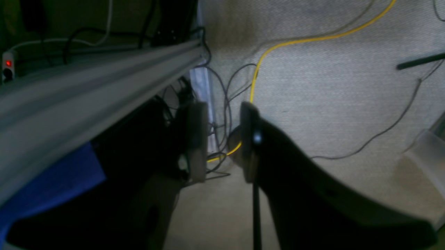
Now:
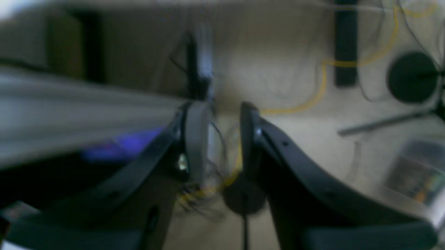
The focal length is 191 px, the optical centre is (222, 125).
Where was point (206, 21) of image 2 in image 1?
out of view
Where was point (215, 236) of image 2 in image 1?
[224, 189]
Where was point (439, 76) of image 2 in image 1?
out of view
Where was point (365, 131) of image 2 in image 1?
[439, 60]
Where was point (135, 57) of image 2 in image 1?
out of view
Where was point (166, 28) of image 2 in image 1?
out of view
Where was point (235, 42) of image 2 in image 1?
out of view
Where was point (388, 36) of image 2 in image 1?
out of view
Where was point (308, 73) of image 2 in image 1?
out of view
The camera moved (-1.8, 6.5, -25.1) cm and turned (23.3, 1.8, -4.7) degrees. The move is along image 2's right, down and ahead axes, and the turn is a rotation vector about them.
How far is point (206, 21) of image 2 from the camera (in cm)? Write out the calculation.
Same point in image 1: out of view, so can't triangulate
Depth by eye ≈ 84.8 cm
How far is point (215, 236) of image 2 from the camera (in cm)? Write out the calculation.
Same point in image 1: (224, 189)
Lens distortion: small
Corrected for the turn = (224, 189) rotated by (-23.3, -1.8, 4.7) degrees = (207, 296)
Disparity in y = 296 - 236 = 60 px
Pixels from centre = 296 - 125 = 171 px
Depth = (focal length × move down - pixels from centre × move ahead) / disparity = (191 × 6.5 - 171 × (-25.1)) / 60 = (1241.5 - (-4292.1)) / 60 = 5533.6 / 60 = 92.2 cm
